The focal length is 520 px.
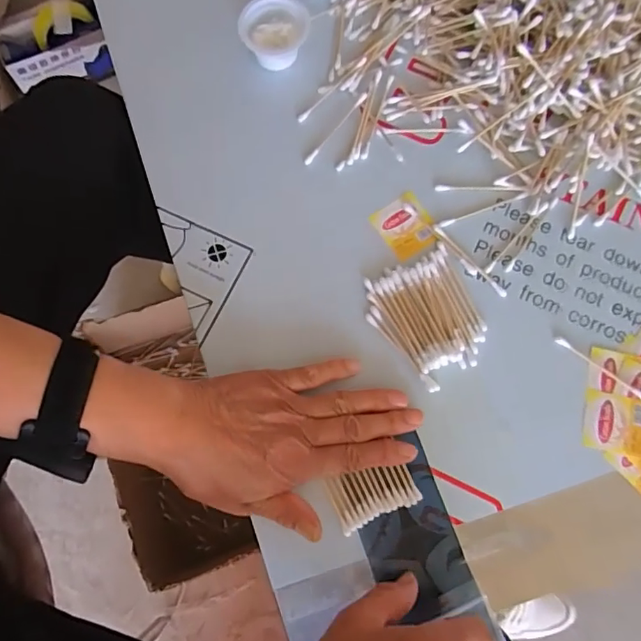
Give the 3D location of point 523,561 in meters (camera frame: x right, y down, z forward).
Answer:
(0.131, 0.157, 0.340)

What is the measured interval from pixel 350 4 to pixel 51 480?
0.750m

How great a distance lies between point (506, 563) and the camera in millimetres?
338

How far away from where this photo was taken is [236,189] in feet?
1.621

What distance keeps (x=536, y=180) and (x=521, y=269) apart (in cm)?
7.0

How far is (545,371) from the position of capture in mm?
372

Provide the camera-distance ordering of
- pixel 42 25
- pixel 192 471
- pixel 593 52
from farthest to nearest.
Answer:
pixel 42 25 → pixel 593 52 → pixel 192 471

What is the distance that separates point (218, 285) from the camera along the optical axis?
0.383 meters

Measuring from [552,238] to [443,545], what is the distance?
234mm

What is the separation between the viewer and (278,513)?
1.051ft

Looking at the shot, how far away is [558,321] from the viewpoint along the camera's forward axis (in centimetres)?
38.3

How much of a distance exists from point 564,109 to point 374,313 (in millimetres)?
209

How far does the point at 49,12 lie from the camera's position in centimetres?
83.5

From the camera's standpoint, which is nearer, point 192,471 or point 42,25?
point 192,471

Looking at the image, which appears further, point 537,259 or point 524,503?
point 537,259

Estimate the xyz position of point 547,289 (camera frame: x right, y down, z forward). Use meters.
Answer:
(0.163, -0.021, 0.388)

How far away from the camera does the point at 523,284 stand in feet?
1.276

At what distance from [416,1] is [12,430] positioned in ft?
1.389

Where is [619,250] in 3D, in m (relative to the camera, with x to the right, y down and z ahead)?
(0.216, -0.050, 0.397)

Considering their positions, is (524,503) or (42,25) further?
(42,25)

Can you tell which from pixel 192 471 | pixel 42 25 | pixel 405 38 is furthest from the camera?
pixel 42 25

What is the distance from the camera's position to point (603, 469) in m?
0.357

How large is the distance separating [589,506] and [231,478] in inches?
9.32
